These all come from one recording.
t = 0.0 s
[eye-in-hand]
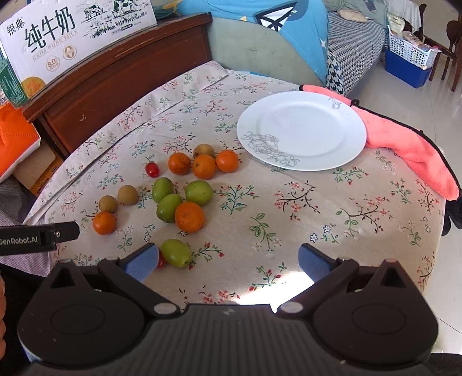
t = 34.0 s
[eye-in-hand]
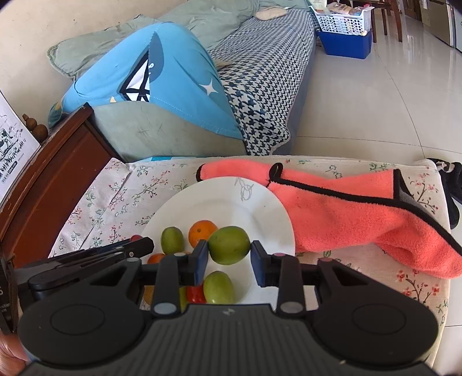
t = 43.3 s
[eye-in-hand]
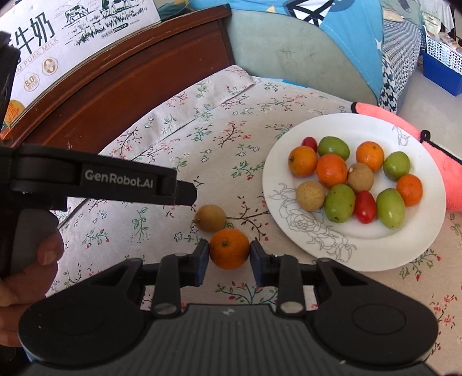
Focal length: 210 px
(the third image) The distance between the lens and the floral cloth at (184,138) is 32.5 centimeters.
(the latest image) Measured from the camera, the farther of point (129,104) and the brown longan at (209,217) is point (129,104).
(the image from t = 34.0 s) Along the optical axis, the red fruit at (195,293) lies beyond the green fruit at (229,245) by 5.1 centimeters.
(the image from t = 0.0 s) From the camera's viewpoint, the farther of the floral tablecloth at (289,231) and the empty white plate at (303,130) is the empty white plate.
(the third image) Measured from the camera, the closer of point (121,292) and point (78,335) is point (78,335).
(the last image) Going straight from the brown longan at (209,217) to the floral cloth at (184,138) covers 17.8 centimeters.
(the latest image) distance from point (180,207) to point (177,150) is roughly 11.1 centimeters
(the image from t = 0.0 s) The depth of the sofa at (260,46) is 42.9 centimeters.
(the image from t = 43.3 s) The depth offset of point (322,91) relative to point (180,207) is 10.2 centimeters.
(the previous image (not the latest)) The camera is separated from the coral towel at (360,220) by 15.3 centimeters.
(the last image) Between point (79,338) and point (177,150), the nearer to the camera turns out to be point (79,338).
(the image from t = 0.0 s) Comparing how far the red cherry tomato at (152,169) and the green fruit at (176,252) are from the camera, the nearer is the green fruit.
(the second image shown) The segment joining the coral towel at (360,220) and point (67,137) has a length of 51.0 centimeters.
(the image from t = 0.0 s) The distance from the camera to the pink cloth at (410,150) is 24.0 centimeters.
